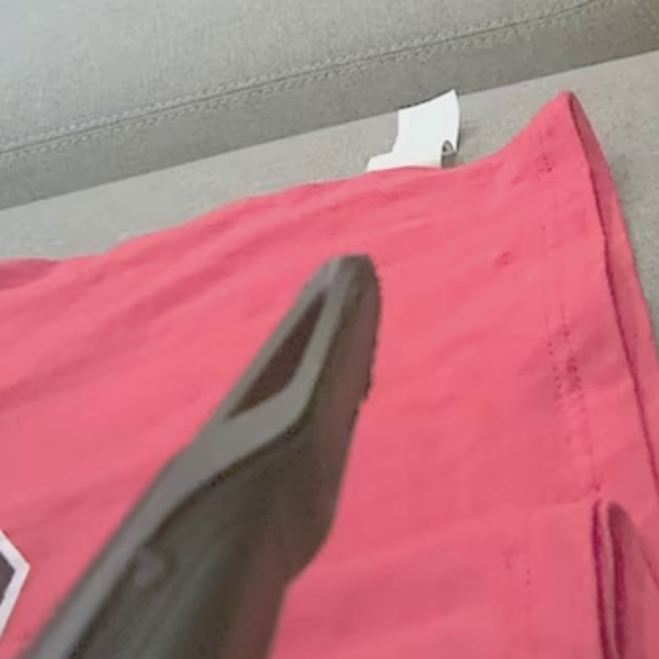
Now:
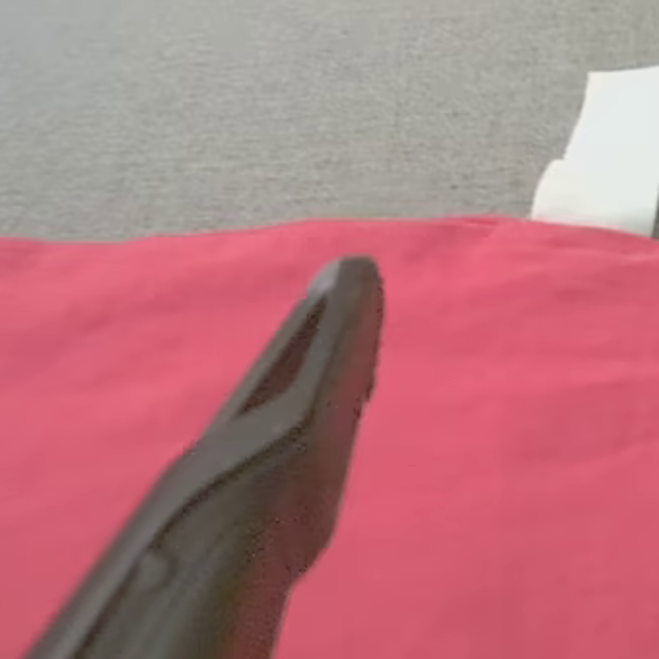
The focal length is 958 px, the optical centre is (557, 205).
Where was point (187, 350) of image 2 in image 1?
[145, 449]
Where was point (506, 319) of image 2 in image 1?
[400, 383]
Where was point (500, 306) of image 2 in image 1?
[395, 375]
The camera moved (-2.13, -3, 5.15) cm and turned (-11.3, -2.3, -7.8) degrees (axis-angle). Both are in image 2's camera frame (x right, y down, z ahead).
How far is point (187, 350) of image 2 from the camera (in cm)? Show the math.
Same point in image 1: (145, 449)
Lens distortion: small
Without the rotation = (145, 449) rotated by (11.3, 2.3, 7.8) degrees = (184, 201)
Parallax in y = 201 - 350 = -149 px
Pixels from centre = 201 - 205 = -4 px
Depth = (focal length * move down - pixels from centre * move ahead) / parallax = (958 * (-3) - (-4) * 5.15) / (-149) = (-2874 - (-20.6)) / (-149) = -2853.4 / (-149) = 19.2 cm
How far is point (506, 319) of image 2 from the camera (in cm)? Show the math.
Same point in image 1: (400, 383)
Lens distortion: small
Without the rotation = (400, 383) rotated by (11.3, 2.3, 7.8) degrees = (432, 172)
Parallax in y = 172 - 319 = -147 px
Pixels from centre = 172 - 205 = -33 px
Depth = (focal length * move down - pixels from centre * move ahead) / parallax = (958 * (-3) - (-33) * 5.15) / (-147) = (-2874 - (-169.95)) / (-147) = -2704.05 / (-147) = 18.4 cm
